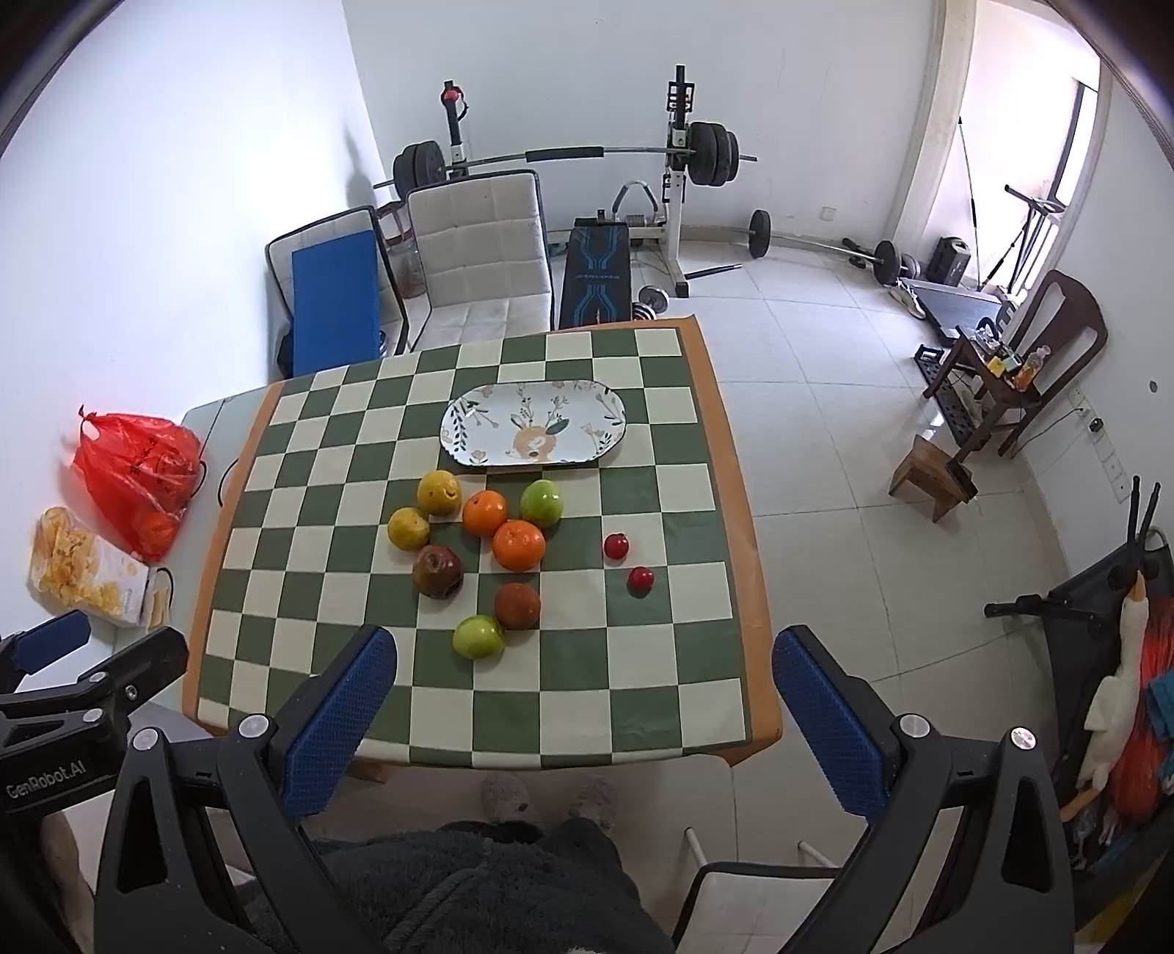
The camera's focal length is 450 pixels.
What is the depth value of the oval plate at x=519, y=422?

66.1 cm

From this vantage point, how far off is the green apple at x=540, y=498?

55.2 cm

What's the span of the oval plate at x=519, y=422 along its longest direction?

27.2 cm

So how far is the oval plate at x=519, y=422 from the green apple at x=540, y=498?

16.3 cm

